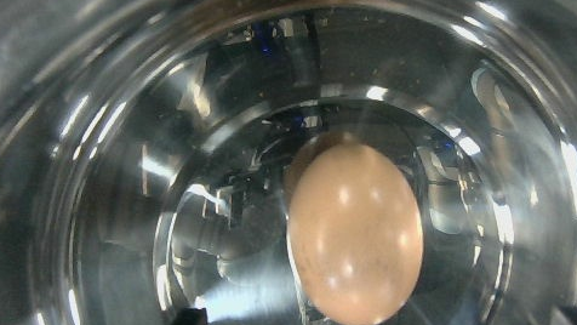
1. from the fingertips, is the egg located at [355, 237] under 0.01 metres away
No.
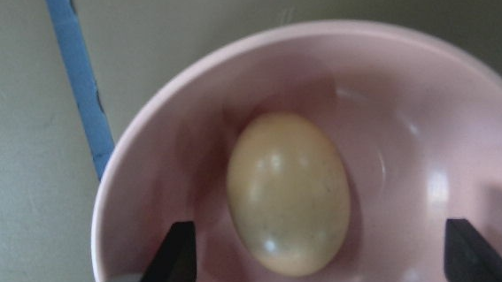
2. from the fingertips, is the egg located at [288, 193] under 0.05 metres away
Yes.
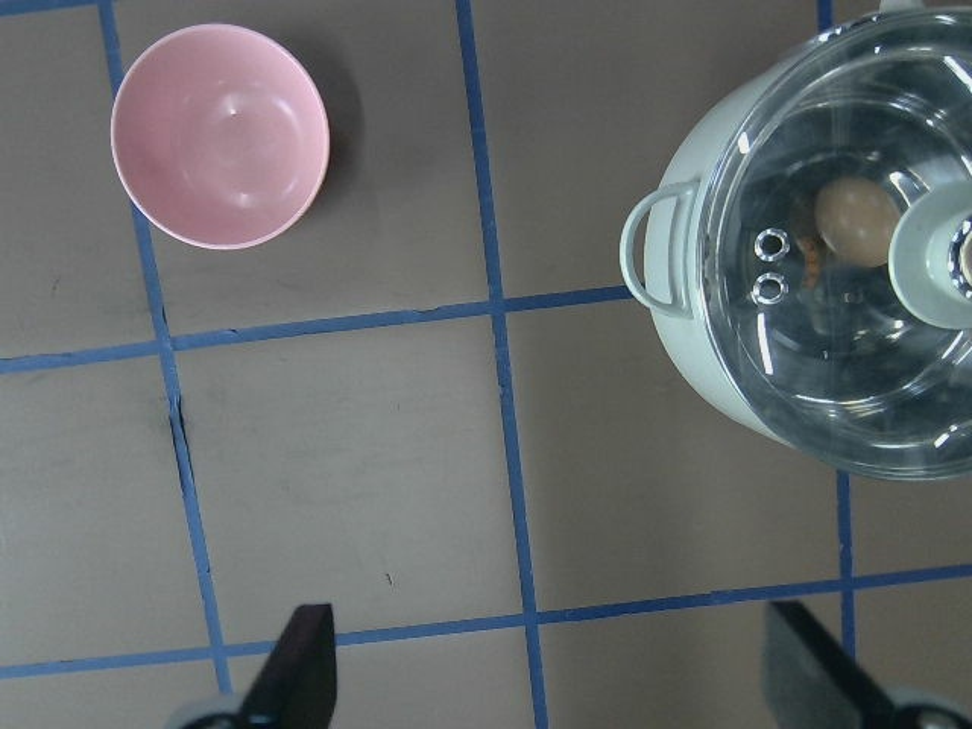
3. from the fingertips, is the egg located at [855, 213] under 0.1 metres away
No.
